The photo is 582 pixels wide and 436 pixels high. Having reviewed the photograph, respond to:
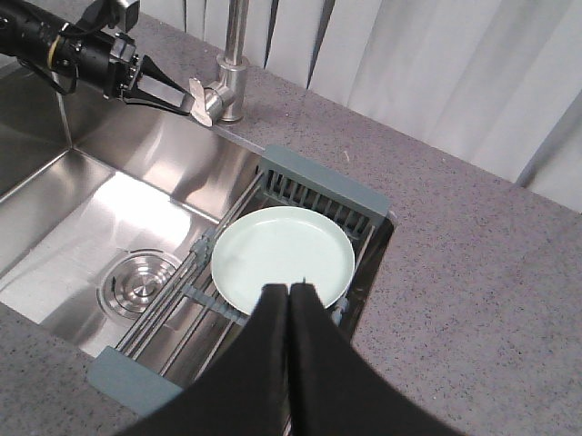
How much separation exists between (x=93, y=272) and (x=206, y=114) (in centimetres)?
31.1

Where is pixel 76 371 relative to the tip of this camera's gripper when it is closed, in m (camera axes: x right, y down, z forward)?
(-0.191, 0.118, 0.284)

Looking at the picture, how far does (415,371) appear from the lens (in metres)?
0.466

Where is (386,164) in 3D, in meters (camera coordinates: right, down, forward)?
(0.141, -0.059, 0.671)

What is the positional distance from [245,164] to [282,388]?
61.1 centimetres

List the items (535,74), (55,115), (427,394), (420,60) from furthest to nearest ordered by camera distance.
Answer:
(55,115)
(420,60)
(535,74)
(427,394)

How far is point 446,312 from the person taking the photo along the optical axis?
1.714ft

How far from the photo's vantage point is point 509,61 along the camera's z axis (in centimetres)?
60.0

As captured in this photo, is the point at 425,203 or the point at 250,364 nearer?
the point at 250,364

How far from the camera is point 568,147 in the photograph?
636 millimetres

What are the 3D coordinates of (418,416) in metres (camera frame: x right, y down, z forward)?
(0.018, 0.030, 0.063)

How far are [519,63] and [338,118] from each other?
261mm

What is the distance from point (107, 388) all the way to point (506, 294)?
1.487 ft

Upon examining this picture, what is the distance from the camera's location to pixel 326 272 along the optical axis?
0.572 meters

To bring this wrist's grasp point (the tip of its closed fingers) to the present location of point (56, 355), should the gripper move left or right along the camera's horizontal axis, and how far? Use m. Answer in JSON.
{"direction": "left", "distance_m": 0.212}

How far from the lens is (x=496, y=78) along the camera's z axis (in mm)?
620

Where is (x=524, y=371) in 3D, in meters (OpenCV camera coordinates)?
(0.250, 0.179, 0.488)

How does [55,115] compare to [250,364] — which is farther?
[55,115]

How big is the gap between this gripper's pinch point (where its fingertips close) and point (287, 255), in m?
0.478

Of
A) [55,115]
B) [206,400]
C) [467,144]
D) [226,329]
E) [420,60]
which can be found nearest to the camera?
[206,400]

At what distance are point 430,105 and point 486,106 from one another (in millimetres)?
77

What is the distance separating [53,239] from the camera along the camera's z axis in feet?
2.344

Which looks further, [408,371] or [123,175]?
[123,175]

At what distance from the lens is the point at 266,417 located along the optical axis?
0.061 meters

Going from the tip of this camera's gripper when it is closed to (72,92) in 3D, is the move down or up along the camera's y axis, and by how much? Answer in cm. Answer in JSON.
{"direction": "up", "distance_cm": 15.9}

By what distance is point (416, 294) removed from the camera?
53.0 cm

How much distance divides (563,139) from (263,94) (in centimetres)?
44.3
